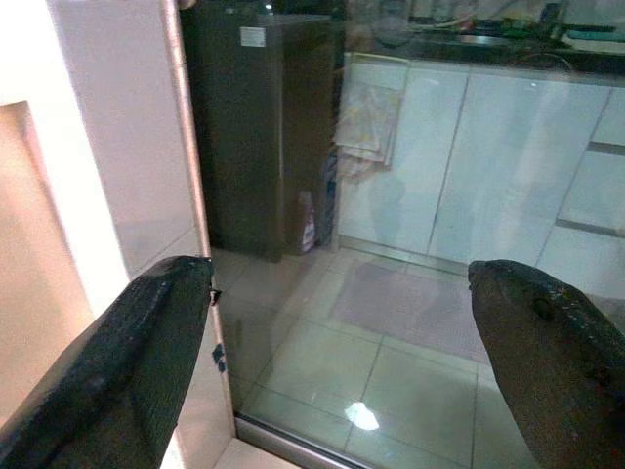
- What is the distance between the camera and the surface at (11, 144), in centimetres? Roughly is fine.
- Relative to the camera, the surface at (11, 144) sits at a depth of 38 cm.
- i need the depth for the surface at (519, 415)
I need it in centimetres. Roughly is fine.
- Along the camera's viewing axis, the surface at (519, 415) is 8 cm out.
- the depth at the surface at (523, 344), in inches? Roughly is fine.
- The range from the camera to the surface at (523, 344) is 3 in.
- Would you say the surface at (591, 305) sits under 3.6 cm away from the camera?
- No.
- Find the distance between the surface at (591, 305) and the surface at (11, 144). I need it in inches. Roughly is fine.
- Going straight from the surface at (591, 305) to the surface at (11, 144) covers 19 in.
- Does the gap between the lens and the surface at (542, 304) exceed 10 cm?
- No.
